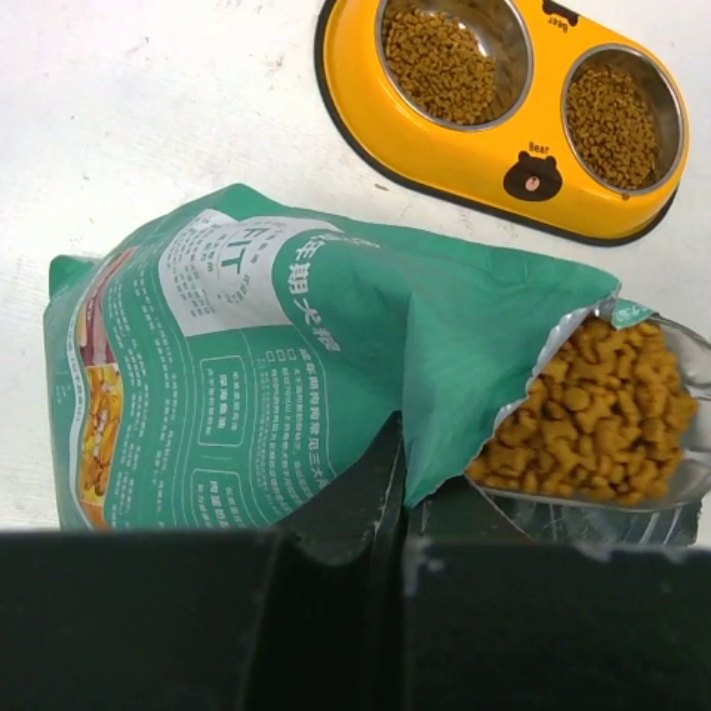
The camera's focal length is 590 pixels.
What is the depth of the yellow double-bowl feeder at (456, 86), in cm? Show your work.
Actual size ≈ 35.0 cm
Edge pixels: (318, 42), (685, 159)
Size in pixels = √((685 - 318)² + (159 - 42)²) = 385 px
Distance from the camera = focal length · actual size / size in pixels = 590 · 35.0 / 385 = 53.6 cm
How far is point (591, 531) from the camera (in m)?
0.16
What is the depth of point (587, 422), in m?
0.15
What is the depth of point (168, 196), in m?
0.43
